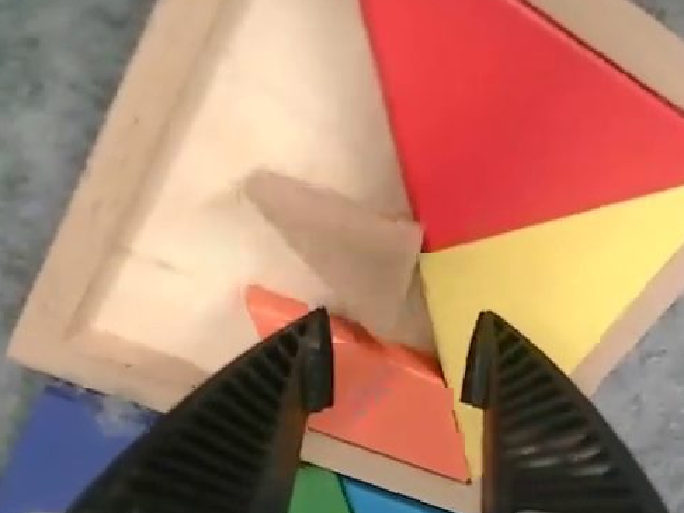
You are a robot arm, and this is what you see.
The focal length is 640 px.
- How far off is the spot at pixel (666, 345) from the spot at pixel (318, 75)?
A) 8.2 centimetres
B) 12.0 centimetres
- B) 12.0 centimetres
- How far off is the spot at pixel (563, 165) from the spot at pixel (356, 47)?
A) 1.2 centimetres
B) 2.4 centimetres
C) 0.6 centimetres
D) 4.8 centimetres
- D) 4.8 centimetres
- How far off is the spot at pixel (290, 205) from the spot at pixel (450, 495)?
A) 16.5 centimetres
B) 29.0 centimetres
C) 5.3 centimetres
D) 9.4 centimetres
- D) 9.4 centimetres
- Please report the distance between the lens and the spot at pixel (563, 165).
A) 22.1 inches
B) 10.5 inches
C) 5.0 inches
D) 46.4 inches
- C) 5.0 inches
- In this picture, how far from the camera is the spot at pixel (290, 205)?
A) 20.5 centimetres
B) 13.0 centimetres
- B) 13.0 centimetres
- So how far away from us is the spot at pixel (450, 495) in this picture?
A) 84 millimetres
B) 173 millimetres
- B) 173 millimetres
